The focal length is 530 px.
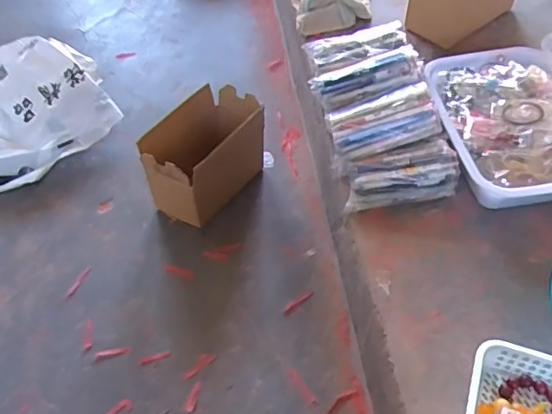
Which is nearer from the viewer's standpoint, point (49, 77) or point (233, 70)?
point (49, 77)

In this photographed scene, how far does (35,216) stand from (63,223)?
69 millimetres

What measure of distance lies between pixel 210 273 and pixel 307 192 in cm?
25.5

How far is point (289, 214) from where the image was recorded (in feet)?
3.301

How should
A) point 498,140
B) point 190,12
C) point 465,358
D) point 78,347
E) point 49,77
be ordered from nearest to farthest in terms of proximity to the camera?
point 465,358, point 498,140, point 78,347, point 49,77, point 190,12

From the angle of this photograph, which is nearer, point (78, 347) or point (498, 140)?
point (498, 140)

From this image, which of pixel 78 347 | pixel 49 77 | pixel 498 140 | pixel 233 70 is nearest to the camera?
pixel 498 140

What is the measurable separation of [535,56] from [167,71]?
2.541ft

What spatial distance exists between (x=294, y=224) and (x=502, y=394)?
0.472 metres

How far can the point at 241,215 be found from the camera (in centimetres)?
100.1

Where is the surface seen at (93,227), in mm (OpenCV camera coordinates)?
(-351, 40, 993)

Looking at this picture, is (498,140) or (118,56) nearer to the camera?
(498,140)

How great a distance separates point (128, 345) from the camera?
861 millimetres

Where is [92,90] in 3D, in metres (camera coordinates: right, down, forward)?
(-0.375, -0.238, 1.055)

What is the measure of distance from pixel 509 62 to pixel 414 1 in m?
0.231

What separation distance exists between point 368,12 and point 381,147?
1.339 ft

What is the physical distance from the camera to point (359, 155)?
2.558 feet

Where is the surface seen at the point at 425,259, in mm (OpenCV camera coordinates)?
(207, 72, 744)

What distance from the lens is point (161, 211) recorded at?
98.5 centimetres

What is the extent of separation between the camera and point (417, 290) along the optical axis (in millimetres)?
717

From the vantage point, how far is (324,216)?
3.253ft

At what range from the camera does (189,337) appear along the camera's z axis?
862 mm

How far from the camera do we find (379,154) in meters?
0.780
